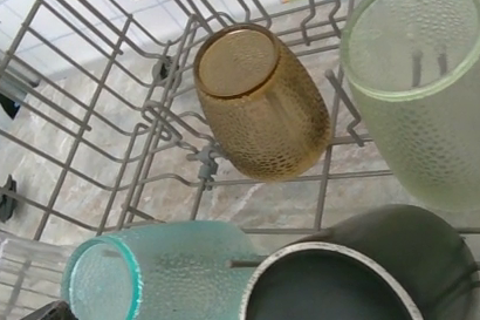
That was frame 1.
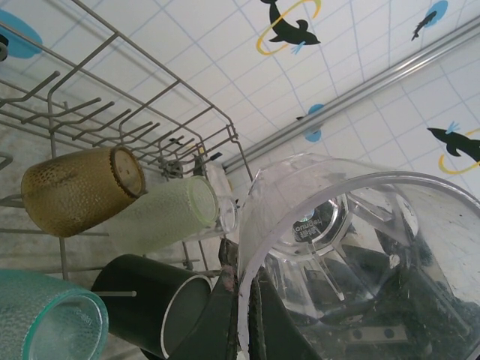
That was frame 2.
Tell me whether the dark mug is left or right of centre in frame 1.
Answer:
right
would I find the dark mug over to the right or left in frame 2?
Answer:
left
